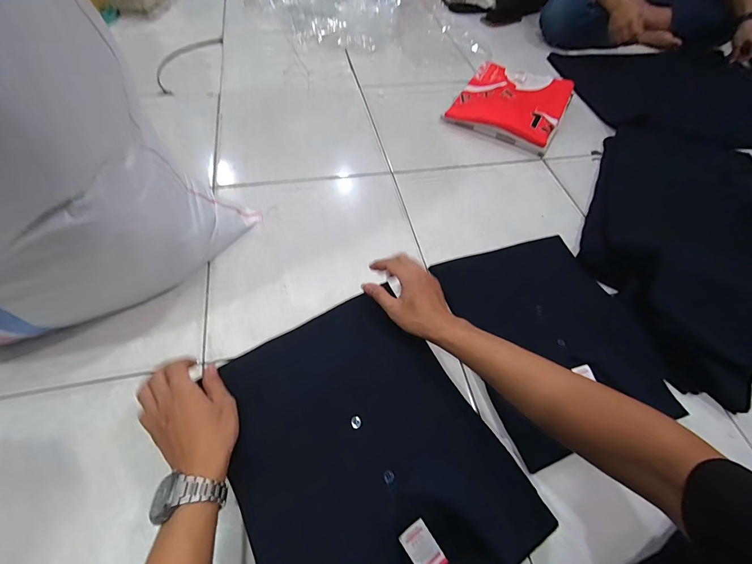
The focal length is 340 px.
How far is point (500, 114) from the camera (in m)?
0.921
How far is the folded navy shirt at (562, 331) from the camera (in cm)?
58.1
